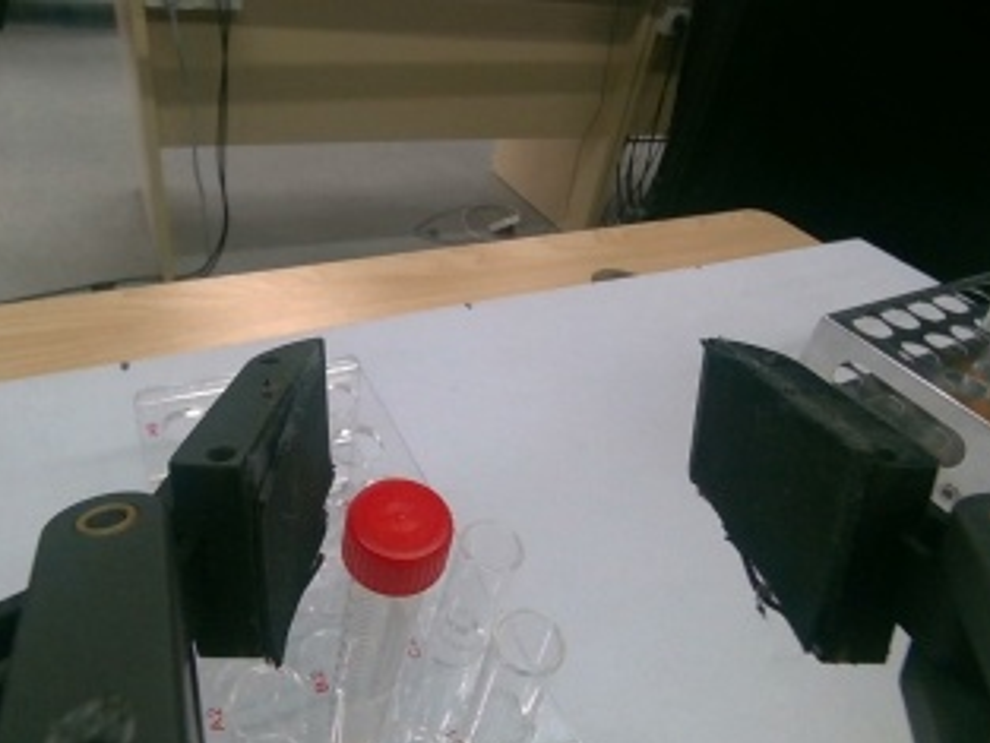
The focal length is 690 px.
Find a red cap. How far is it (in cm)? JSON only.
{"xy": [400, 516], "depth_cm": 13.1}
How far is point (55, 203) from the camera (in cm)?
183.6
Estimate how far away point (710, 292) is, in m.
0.49
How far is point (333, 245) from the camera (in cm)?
184.4
